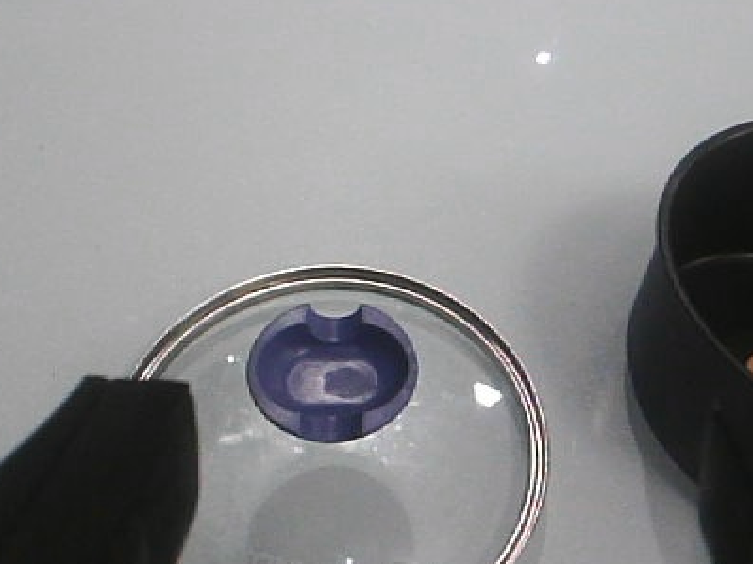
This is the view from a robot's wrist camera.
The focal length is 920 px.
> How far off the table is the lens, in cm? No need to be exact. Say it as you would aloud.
Thirty-four centimetres
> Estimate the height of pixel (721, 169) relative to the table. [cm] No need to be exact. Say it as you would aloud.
Seven centimetres
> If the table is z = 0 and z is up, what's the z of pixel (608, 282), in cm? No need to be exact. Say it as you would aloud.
Zero centimetres
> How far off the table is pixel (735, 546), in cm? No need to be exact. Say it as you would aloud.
Twenty-five centimetres
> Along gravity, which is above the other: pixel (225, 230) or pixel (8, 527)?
Pixel (8, 527)
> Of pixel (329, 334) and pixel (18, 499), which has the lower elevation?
Pixel (329, 334)
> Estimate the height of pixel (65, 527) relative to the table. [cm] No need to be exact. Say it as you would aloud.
Twenty-six centimetres
